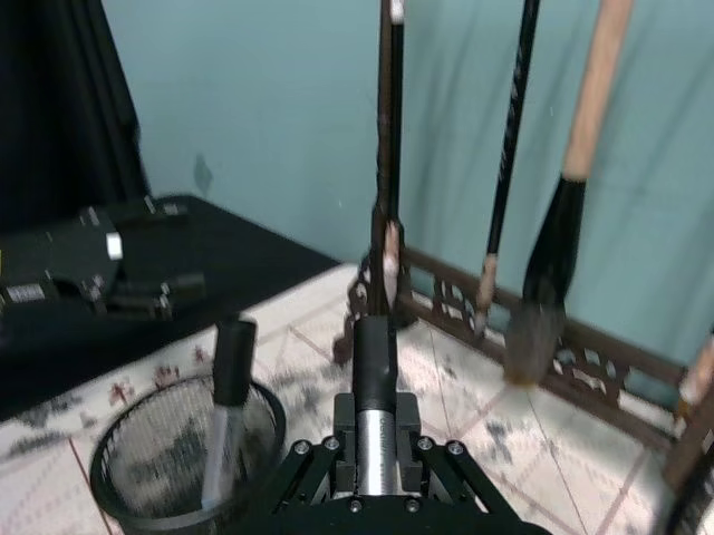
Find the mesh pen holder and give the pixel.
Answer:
[145, 490]

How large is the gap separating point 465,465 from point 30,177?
3.189 feet

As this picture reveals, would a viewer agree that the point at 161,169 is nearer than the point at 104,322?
No

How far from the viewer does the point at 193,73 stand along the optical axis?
66.4cm

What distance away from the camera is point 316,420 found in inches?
11.98

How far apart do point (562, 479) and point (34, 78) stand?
987mm

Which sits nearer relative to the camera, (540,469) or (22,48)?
(540,469)

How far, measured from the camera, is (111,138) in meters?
0.86

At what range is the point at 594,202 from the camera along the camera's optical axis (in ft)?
1.15

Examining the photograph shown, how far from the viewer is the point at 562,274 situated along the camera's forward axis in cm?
24.5

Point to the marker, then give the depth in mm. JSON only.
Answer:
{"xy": [375, 375], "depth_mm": 163}

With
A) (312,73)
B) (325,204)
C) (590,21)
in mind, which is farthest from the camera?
(325,204)

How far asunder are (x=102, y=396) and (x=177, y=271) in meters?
0.17

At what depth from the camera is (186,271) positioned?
461 millimetres

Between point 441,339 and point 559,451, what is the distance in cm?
12.4

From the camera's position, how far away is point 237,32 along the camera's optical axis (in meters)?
0.56

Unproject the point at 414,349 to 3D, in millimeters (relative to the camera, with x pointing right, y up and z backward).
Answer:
(47, -67, -363)

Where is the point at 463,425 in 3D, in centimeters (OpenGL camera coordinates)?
(7.2, -10.7, -29.9)

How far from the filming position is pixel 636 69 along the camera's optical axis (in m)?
0.30
